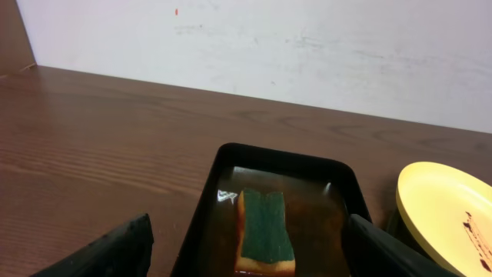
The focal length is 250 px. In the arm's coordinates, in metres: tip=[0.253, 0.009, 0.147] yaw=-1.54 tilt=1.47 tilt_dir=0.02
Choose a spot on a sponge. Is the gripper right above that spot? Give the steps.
Sponge: pixel (265, 231)
Spot straight below the gripper: below the picture
Offset right in the picture ≈ 0.036 m
Offset up in the picture ≈ 0.097 m
Picture right, in the arm's axes = (cos(yaw), sin(yaw)) = (cos(-1.54), sin(-1.54)) = (0.031, -1.000)
Picture up, in the arm's axes = (-sin(yaw), cos(yaw)) = (1.000, 0.031)
Move = offset right * picture right + offset up * picture up = 0.036 * (0.031, -1.000) + 0.097 * (1.000, 0.031) = (0.098, -0.033) m
New position = tip + move = (0.253, 0.009) + (0.098, -0.033) = (0.351, -0.024) m
Length of the move = sqrt(0.098^2 + (-0.033)^2) = 0.103 m
Lined up (within 0.02 m)? 0.103 >= 0.02, so no
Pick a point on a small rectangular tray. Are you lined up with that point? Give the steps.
Small rectangular tray: pixel (284, 156)
Spot straight below the gripper: below the picture
Offset right in the picture ≈ 0.069 m
Offset up in the picture ≈ 0.225 m
Picture right, in the arm's axes = (cos(yaw), sin(yaw)) = (cos(-1.54), sin(-1.54)) = (0.031, -1.000)
Picture up, in the arm's axes = (-sin(yaw), cos(yaw)) = (1.000, 0.031)
Move = offset right * picture right + offset up * picture up = 0.069 * (0.031, -1.000) + 0.225 * (1.000, 0.031) = (0.227, -0.062) m
New position = tip + move = (0.253, 0.009) + (0.227, -0.062) = (0.480, -0.053) m
Length of the move = sqrt(0.227^2 + (-0.062)^2) = 0.235 m
Lined up (within 0.02 m)? 0.235 >= 0.02, so no
